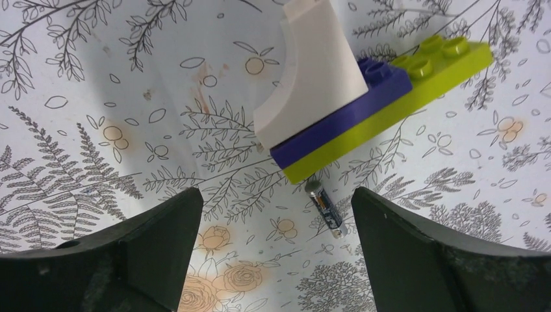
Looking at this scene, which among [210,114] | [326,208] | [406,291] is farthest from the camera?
[326,208]

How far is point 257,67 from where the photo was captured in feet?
0.438

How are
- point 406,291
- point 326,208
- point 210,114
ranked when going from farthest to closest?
1. point 326,208
2. point 210,114
3. point 406,291

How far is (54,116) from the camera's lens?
13.3cm

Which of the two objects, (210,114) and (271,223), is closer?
(210,114)

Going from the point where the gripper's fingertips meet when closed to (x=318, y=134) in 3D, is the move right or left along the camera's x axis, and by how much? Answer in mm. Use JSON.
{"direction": "right", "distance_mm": 18}

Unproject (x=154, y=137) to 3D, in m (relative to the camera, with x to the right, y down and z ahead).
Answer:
(-0.063, -0.011, 0.143)

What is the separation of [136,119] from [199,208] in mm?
55

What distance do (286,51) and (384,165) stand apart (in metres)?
0.088

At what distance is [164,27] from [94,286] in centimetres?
10.5

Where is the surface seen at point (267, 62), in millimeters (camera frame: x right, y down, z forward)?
(-5, -46, 133)

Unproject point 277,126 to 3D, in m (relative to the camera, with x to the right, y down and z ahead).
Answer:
(0.000, -0.013, 0.114)

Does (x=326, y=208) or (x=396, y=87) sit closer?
(x=396, y=87)

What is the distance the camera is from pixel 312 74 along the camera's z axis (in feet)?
0.348

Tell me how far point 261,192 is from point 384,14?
0.110 metres

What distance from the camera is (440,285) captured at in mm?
69

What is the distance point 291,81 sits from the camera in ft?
0.360

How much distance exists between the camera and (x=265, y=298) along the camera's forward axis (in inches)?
8.03

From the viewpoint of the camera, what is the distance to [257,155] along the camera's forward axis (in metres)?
0.154

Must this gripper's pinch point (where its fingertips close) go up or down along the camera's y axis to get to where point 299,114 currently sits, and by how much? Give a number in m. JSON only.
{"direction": "up", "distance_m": 0.036}

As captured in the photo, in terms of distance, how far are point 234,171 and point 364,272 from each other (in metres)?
0.124

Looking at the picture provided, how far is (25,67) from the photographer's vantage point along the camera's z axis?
12.3 centimetres

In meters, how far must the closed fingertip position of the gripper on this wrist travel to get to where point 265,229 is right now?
0.038

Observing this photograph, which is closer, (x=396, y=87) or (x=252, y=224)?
(x=396, y=87)

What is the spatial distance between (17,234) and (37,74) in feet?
0.318

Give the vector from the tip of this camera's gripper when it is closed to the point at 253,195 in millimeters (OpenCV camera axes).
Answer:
(-14, 3, 15)

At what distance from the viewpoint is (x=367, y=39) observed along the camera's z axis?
0.133 metres
